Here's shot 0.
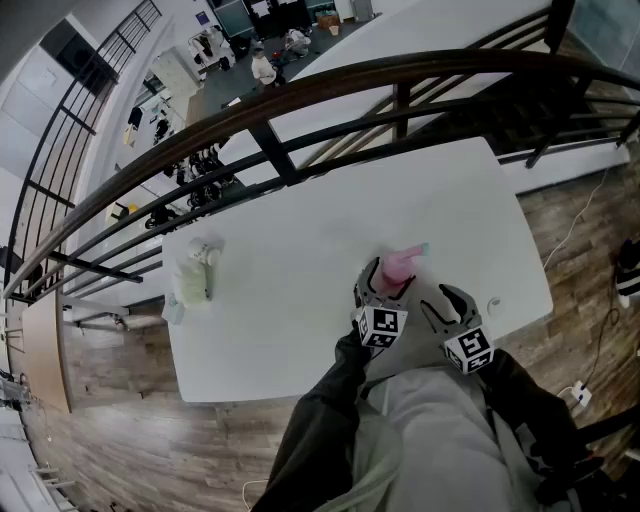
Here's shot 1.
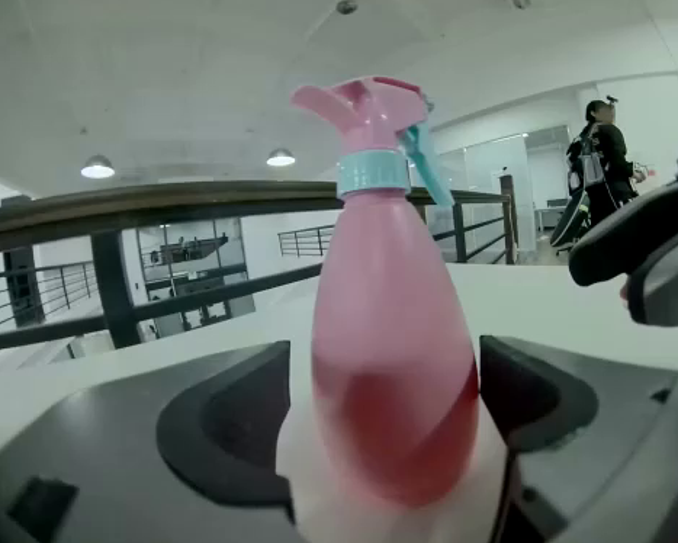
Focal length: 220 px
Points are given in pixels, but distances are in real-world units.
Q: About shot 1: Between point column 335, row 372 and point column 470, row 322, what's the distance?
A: approximately 242 millimeters
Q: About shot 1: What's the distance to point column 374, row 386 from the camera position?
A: approximately 67 millimeters
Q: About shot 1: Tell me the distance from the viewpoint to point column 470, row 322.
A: approximately 247 millimeters
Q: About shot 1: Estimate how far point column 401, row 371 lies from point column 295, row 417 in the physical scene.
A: approximately 148 millimeters
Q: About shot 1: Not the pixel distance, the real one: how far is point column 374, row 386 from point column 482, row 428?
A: approximately 122 millimeters
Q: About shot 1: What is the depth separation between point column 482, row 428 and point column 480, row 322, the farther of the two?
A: approximately 122 millimeters
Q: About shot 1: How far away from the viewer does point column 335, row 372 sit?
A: approximately 74 millimeters
